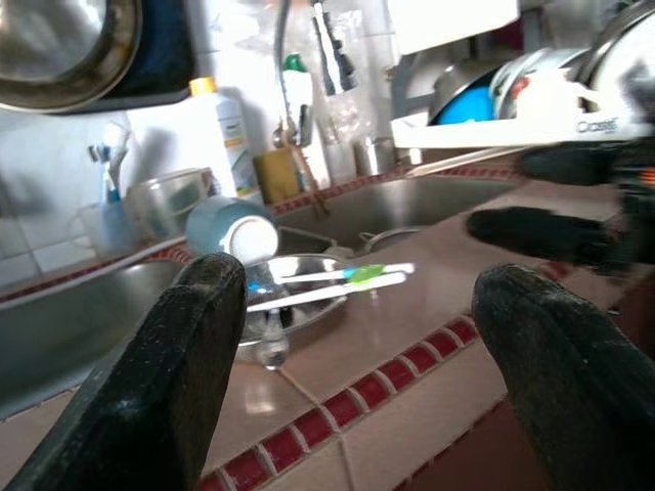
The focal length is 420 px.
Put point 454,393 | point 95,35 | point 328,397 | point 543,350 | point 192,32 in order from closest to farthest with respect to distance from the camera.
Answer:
point 543,350
point 328,397
point 454,393
point 95,35
point 192,32

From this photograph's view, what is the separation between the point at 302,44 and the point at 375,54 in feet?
0.72

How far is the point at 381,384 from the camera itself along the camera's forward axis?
23.5 centimetres

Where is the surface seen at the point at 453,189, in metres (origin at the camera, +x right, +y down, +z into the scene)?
(0.220, -0.101, 0.743)

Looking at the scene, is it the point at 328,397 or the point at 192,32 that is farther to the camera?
the point at 192,32

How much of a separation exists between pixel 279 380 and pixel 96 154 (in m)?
0.45

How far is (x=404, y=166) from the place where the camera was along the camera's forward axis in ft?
2.82

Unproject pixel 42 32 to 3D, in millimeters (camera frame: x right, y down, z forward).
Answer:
(-355, -262, 501)

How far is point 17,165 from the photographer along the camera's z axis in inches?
22.21

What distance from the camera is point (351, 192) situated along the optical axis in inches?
31.20

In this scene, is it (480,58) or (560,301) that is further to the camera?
(480,58)

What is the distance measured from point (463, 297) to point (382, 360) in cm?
8.8

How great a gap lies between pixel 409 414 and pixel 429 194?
1.946ft

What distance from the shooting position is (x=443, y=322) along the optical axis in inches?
10.85

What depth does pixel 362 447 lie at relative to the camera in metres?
0.23

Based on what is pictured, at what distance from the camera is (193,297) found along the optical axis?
75 millimetres

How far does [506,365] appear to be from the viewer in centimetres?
8.7

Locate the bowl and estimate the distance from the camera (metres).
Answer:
[297, 310], 0.307 metres
